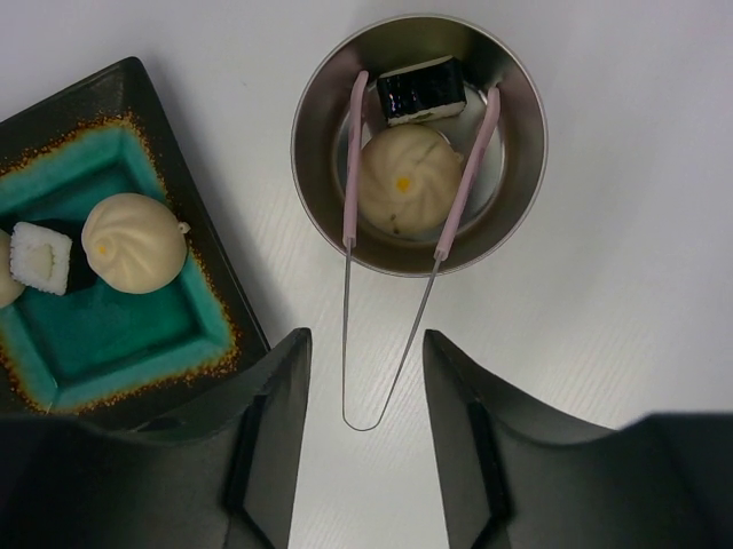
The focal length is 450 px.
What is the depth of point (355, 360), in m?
0.291
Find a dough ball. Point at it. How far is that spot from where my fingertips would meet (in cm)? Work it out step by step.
Where the fingertips would meet: pixel (365, 337), depth ≈ 14.9 cm
Dough ball: pixel (410, 174), depth ≈ 23.0 cm
Forward = object depth - fingertip depth = 23.0 - 14.9 = 8.1 cm
Right of the fingertips ≈ 2.2 cm
Down from the fingertips ≈ -7.3 cm
Distance = √(forward² + right² + down²) = √(8.1² + 2.2² + (-7.3)²) = 11.1 cm
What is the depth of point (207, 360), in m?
0.287
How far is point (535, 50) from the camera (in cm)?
24.3
